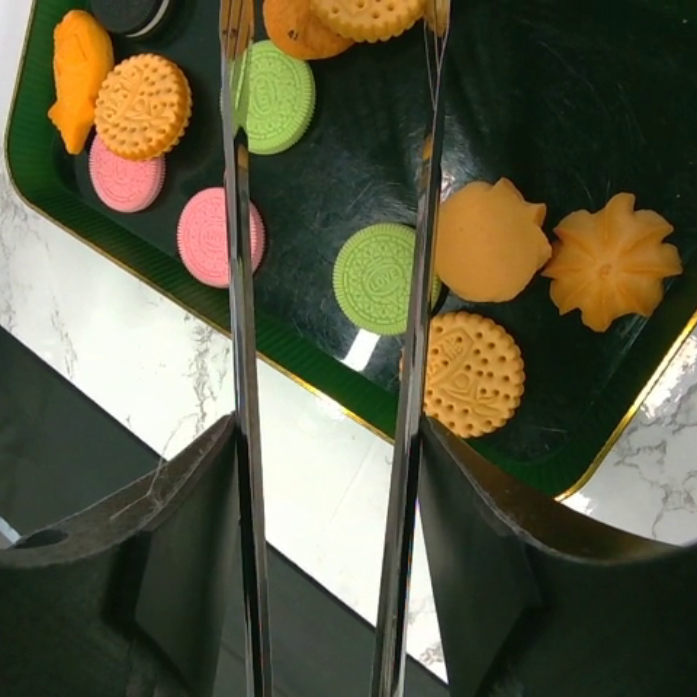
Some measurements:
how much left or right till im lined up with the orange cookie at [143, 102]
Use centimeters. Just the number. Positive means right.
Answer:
-8
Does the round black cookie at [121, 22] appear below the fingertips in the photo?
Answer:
no
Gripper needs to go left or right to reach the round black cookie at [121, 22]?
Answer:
left
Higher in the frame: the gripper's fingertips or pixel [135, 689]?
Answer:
the gripper's fingertips
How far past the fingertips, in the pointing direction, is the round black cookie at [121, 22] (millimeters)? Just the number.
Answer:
200
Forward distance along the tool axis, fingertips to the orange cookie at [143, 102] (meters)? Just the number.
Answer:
0.17
